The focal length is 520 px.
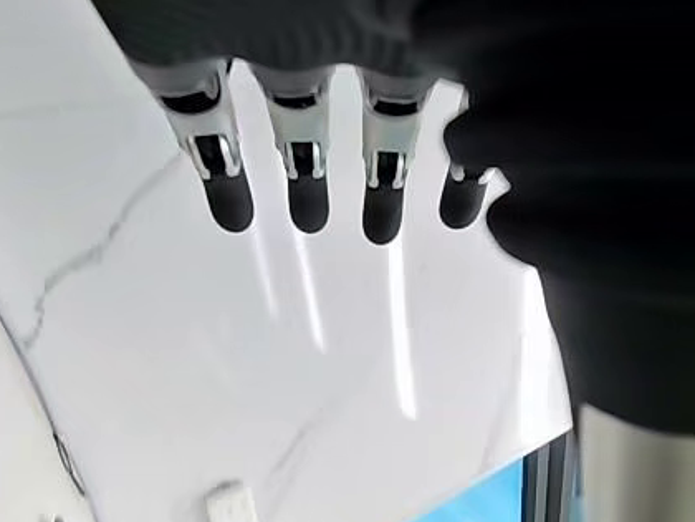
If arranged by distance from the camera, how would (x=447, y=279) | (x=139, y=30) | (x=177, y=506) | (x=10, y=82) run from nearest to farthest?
1. (x=139, y=30)
2. (x=10, y=82)
3. (x=177, y=506)
4. (x=447, y=279)

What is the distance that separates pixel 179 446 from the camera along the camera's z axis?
2.384 feet

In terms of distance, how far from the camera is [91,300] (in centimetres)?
63.6

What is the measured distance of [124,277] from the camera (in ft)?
2.129

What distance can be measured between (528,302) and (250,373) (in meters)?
0.569

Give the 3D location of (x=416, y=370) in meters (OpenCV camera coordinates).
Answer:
(0.121, 0.202, 0.911)

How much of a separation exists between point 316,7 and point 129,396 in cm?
70.3

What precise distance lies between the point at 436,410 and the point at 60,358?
2.098 feet

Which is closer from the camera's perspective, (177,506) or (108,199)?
(108,199)

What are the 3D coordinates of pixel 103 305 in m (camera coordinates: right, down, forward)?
(-0.301, 0.058, 0.643)

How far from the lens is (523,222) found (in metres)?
0.060

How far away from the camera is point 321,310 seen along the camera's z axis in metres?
0.792

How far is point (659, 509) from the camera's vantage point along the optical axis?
0.184ft

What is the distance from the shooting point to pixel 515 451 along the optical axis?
3.646 feet

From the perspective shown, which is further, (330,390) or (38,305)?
(330,390)

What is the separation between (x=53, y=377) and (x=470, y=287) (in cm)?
65.5

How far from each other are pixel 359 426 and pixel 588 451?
86.5 centimetres

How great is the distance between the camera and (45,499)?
0.471m

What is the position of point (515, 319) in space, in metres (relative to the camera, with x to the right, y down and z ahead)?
(0.332, 0.117, 0.993)

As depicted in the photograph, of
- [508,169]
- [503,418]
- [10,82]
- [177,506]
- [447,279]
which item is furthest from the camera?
[503,418]

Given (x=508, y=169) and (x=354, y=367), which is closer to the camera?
(x=508, y=169)

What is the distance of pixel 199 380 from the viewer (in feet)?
2.369

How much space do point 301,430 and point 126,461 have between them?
26.2 centimetres
